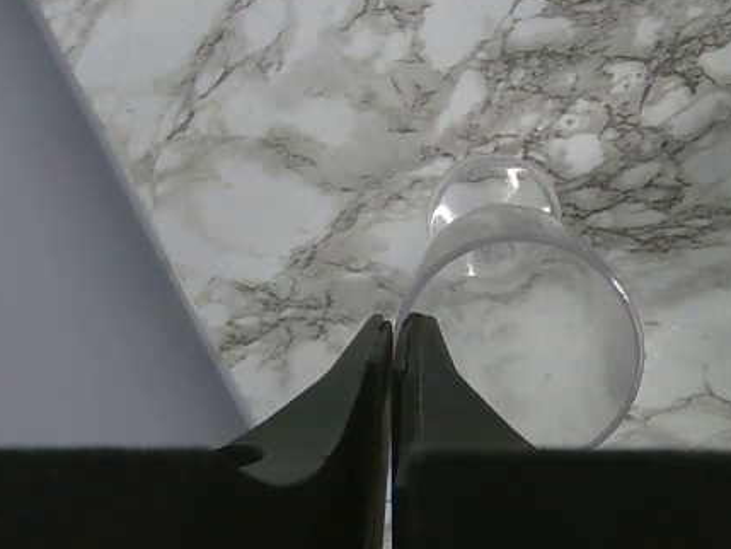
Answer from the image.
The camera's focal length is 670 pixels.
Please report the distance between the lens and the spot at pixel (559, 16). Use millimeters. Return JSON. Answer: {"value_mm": 332}
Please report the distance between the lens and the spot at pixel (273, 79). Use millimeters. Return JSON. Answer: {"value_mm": 416}
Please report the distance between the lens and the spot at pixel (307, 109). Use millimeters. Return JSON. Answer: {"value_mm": 411}
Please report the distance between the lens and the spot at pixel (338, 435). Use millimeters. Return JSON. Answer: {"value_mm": 82}
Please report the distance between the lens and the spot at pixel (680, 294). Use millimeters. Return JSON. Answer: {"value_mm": 342}
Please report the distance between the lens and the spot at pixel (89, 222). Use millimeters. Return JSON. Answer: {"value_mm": 505}
